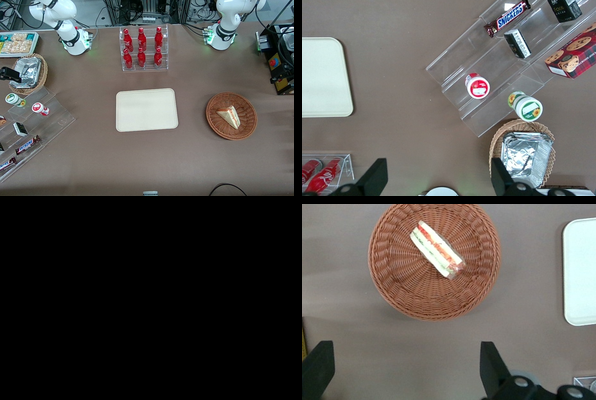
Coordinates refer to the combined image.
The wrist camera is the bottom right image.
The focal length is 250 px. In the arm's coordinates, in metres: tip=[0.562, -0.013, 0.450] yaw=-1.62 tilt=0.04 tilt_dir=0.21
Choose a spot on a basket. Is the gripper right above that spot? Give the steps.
Basket: pixel (394, 274)
Where the gripper would land: (423, 263)
Error right in the image ≈ -0.070 m
Error up in the image ≈ -0.028 m
Image right, in the arm's axes = (cos(yaw), sin(yaw)) = (cos(-1.62), sin(-1.62)) = (-0.049, -0.999)
Image up, in the arm's axes = (-sin(yaw), cos(yaw)) = (0.999, -0.049)
Move = error right * image right + error up * image up = -0.070 * (-0.049, -0.999) + (-0.028) * (0.999, -0.049) = (-0.025, 0.071) m
New position = tip + move = (0.562, -0.013) + (-0.025, 0.071) = (0.537, 0.058) m
Distance to move = sqrt((-0.025)^2 + 0.071^2) = 0.075 m
Lined up (within 0.02 m)? 0.075 >= 0.02, so no
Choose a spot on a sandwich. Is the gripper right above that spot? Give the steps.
Sandwich: pixel (438, 249)
Where the gripper would land: (423, 263)
Error right in the image ≈ 0.032 m
Error up in the image ≈ 0.038 m
Image right, in the arm's axes = (cos(yaw), sin(yaw)) = (cos(-1.62), sin(-1.62)) = (-0.049, -0.999)
Image up, in the arm's axes = (-sin(yaw), cos(yaw)) = (0.999, -0.049)
Move = error right * image right + error up * image up = 0.032 * (-0.049, -0.999) + 0.038 * (0.999, -0.049) = (0.036, -0.034) m
New position = tip + move = (0.562, -0.013) + (0.036, -0.034) = (0.598, -0.047) m
Distance to move = sqrt(0.036^2 + (-0.034)^2) = 0.050 m
Lined up (within 0.02 m)? 0.050 >= 0.02, so no
